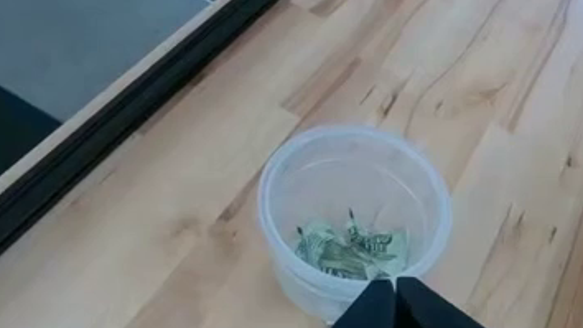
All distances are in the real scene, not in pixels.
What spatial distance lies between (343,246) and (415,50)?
0.745 ft

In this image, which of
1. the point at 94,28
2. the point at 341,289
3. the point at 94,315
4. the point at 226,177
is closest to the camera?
the point at 341,289

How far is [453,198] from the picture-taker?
0.40 meters

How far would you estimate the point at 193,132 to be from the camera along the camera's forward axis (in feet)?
1.37

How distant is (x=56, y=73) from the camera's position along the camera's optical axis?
166.3 cm

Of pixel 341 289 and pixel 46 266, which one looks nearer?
pixel 341 289

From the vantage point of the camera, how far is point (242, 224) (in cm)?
37.1

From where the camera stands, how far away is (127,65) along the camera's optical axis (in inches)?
66.86

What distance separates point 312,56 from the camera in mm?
479

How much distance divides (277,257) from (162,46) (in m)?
0.25

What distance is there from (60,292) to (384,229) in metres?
0.21

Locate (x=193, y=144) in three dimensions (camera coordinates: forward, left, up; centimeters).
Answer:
(41.1, 7.2, 1.4)

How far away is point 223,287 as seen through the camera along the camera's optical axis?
34.3cm

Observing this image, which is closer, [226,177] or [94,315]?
[94,315]

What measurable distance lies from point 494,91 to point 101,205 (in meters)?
0.34

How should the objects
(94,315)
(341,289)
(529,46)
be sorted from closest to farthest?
1. (341,289)
2. (94,315)
3. (529,46)

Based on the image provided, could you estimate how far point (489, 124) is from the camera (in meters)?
0.44

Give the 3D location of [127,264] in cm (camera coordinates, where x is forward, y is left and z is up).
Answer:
(34.8, 10.3, -6.5)

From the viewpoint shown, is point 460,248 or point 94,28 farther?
point 94,28

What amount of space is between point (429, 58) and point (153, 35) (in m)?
1.45

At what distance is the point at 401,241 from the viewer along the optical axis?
33.2 centimetres

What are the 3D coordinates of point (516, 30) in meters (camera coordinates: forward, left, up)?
(0.524, -0.225, 0.134)

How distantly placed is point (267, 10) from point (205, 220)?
0.23 m
